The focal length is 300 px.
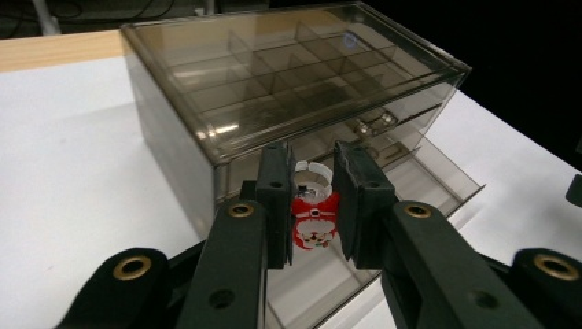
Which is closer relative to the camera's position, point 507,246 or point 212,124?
point 212,124

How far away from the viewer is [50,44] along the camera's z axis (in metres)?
0.349

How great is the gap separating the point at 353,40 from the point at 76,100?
0.274m

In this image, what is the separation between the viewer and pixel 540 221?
0.966 feet

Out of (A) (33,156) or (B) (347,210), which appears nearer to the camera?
(B) (347,210)

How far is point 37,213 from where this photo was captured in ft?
0.673

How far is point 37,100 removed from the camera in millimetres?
270

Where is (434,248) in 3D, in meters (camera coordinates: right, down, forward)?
(0.029, 0.017, 0.061)

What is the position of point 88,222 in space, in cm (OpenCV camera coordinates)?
(-14.2, 4.1, 20.7)

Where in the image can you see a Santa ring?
(313, 220)

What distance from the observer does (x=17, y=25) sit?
140.9cm

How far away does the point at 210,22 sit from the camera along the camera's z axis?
219 mm

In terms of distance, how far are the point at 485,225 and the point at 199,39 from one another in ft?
0.966

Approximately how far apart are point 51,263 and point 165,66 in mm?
144

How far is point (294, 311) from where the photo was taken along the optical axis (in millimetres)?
195

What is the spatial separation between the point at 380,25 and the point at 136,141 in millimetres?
249

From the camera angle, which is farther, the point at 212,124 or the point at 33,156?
the point at 33,156

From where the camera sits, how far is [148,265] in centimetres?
6.0
